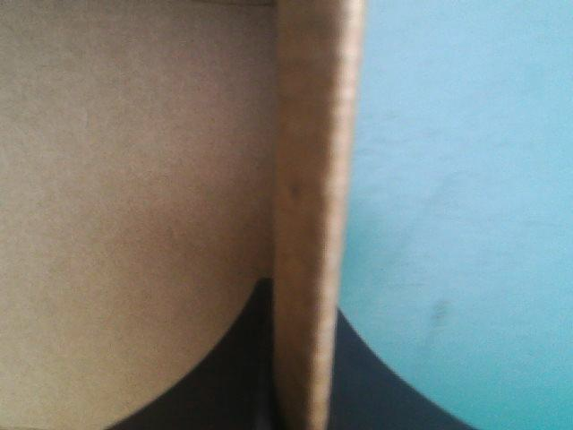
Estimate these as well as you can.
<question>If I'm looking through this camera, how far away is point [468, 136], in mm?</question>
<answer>About 181 mm.</answer>
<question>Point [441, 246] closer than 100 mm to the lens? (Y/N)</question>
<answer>N</answer>
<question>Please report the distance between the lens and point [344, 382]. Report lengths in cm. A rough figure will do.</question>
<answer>Maybe 7 cm.</answer>
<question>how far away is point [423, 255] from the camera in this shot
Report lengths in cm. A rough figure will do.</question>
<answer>19 cm or so.</answer>
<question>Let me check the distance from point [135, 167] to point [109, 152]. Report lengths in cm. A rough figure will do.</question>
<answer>They're about 1 cm apart.</answer>
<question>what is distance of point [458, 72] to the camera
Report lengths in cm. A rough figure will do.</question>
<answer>Somewhere near 18 cm.</answer>
